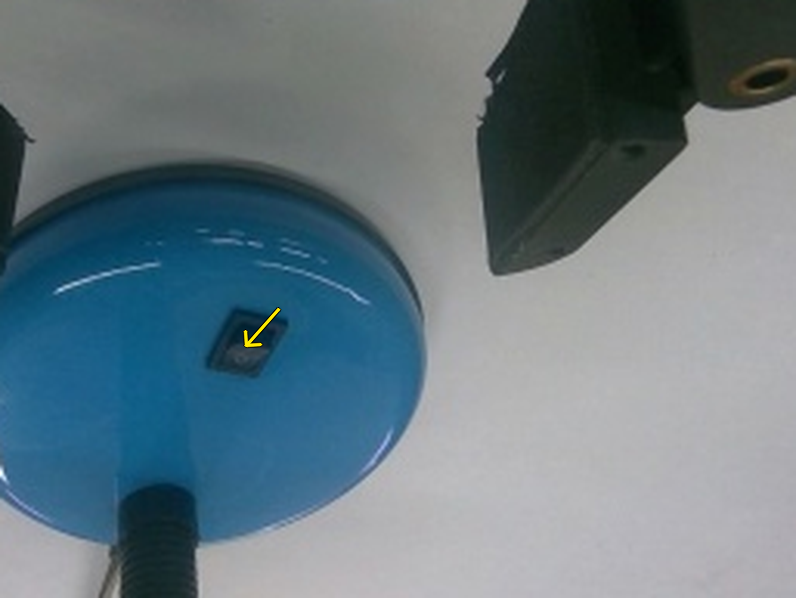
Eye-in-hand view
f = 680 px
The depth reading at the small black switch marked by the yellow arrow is eighteen centimetres.
